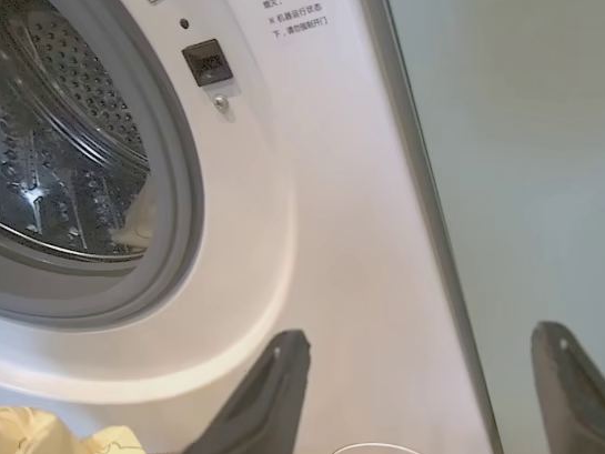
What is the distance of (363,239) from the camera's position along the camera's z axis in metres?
0.349

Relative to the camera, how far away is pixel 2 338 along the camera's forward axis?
540 mm

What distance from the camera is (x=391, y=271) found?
358mm

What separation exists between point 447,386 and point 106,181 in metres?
0.551

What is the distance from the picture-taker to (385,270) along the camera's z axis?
14.13 inches

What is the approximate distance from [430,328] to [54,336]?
0.340 metres

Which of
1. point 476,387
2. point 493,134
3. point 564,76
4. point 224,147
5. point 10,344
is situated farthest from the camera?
point 10,344

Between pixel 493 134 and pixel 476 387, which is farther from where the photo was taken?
pixel 476 387

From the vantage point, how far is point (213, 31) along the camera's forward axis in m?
0.320

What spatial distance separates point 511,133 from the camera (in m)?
0.283

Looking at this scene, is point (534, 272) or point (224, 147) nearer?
point (534, 272)

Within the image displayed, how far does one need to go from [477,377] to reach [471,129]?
21.6 centimetres

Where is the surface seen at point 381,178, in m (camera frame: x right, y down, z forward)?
(0.047, -0.028, 0.321)

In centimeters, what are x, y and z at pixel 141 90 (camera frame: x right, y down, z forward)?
(-9.2, -7.9, 35.3)

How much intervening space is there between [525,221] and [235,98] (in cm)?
18.7

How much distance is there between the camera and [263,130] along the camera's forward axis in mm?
343

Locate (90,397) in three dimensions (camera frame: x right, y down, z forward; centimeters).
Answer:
(-19.3, 16.0, 53.8)

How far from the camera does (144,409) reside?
1.713 feet

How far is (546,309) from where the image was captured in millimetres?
342

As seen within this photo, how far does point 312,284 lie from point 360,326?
4.9 cm

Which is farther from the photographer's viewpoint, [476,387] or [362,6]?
[476,387]

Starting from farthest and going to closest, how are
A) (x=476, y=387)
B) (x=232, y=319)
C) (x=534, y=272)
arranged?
(x=232, y=319) → (x=476, y=387) → (x=534, y=272)

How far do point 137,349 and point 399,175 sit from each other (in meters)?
0.306
